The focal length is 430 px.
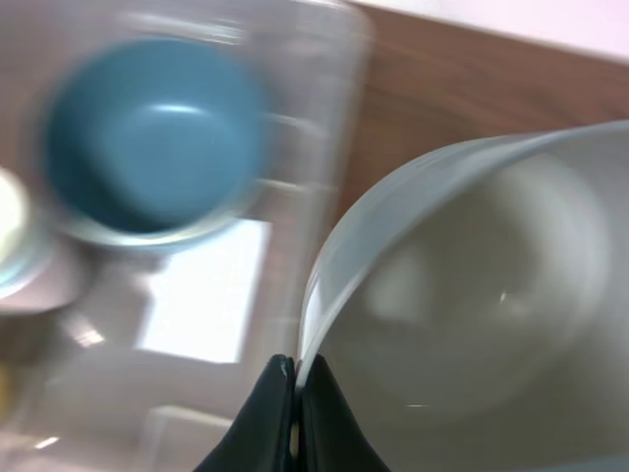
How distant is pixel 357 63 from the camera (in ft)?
1.519

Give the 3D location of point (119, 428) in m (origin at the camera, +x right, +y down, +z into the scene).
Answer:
(-0.146, 0.144, 0.310)

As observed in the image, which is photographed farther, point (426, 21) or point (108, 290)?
point (426, 21)

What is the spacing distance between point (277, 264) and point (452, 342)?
0.225 m

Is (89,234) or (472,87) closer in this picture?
(89,234)

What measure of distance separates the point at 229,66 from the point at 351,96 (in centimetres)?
16.0

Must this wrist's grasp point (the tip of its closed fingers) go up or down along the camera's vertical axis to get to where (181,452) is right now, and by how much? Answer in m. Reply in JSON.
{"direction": "down", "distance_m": 0.126}

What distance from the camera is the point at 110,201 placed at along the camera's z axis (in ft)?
1.056

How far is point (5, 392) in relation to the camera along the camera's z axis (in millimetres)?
296

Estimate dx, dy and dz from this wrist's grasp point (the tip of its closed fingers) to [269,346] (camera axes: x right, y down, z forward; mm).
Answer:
(-32, 55, 247)

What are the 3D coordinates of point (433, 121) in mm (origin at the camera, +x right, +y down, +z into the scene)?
(121, -118, 443)

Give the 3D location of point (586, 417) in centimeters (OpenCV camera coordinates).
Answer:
(9.3, 6.2, 14.9)

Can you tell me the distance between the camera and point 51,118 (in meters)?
0.292

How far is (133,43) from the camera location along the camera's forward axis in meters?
0.320

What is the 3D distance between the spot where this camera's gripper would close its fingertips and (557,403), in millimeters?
111

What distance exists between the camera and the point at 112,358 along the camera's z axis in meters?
0.327

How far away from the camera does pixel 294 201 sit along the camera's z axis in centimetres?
39.2

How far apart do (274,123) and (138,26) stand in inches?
7.80

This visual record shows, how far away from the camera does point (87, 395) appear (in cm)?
31.6

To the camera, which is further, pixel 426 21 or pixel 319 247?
pixel 426 21

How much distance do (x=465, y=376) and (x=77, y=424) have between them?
29.1 cm

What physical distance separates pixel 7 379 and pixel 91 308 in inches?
2.98

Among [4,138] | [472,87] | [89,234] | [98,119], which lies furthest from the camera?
[472,87]

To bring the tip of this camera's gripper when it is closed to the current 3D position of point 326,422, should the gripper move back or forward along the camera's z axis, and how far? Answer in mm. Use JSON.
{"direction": "back", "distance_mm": 30}

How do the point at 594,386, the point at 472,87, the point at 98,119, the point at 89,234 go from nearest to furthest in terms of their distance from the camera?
the point at 594,386 < the point at 89,234 < the point at 98,119 < the point at 472,87

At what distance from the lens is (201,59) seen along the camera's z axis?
332mm

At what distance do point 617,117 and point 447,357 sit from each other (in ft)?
1.461
